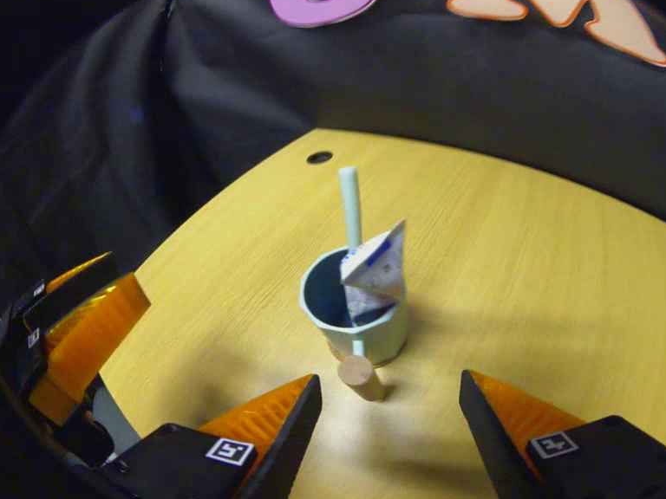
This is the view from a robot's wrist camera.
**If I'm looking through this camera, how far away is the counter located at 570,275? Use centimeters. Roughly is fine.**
27 cm from the camera.

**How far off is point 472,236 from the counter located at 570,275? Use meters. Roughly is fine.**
~0.16 m

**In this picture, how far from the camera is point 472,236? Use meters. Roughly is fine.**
About 0.35 m.

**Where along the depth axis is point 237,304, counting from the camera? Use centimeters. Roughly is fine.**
About 36 cm from the camera.

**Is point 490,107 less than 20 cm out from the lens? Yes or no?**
no

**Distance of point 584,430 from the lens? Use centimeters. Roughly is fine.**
The camera is 4 cm from point 584,430.

